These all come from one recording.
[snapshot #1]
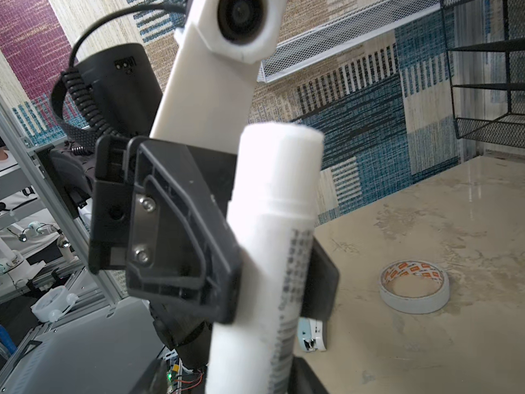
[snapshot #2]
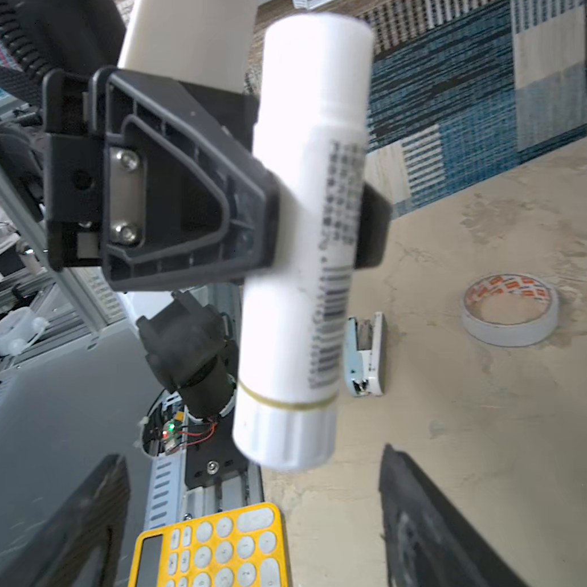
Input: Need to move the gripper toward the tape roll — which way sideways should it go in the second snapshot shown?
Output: right
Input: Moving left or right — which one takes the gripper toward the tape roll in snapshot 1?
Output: right
